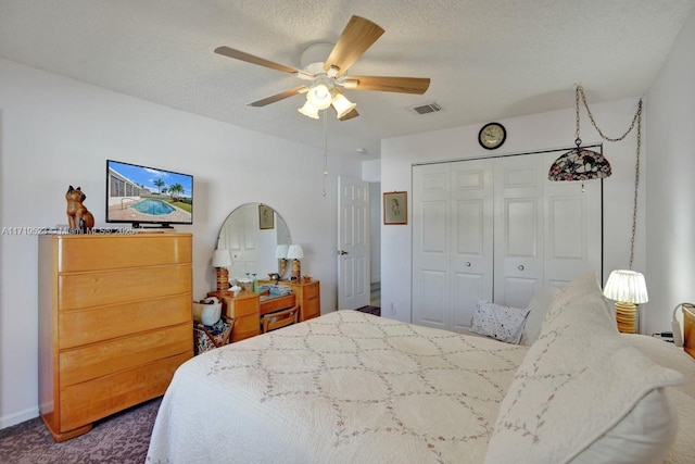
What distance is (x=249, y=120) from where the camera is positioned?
11.0ft

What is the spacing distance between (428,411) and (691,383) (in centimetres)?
90

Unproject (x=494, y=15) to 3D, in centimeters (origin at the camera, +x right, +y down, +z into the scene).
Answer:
(78, -115, 168)

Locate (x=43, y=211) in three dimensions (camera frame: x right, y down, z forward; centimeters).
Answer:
(-222, -15, 231)

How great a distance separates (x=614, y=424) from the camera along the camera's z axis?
53 cm

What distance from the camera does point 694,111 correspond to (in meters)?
1.61

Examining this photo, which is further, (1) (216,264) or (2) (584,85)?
(1) (216,264)

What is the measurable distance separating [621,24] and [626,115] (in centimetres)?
149

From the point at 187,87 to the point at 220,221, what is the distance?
138cm

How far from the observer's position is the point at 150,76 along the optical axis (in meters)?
2.38

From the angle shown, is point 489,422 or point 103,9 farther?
point 103,9

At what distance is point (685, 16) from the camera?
1678 millimetres

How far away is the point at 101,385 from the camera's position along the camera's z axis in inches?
84.1

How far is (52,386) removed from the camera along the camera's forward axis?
2.00m

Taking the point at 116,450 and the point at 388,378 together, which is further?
the point at 116,450

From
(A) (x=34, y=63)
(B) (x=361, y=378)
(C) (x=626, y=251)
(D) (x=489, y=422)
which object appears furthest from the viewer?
(C) (x=626, y=251)

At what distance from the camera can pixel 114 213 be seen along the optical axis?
253 centimetres

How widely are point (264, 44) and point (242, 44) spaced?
136mm

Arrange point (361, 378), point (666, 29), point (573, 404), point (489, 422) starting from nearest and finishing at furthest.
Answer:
1. point (573, 404)
2. point (489, 422)
3. point (361, 378)
4. point (666, 29)

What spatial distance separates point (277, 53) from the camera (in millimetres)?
2049

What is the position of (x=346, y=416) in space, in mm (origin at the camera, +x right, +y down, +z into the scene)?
(-2, 646, 1105)

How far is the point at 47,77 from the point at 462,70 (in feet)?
9.93

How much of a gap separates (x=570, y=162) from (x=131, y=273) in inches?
136
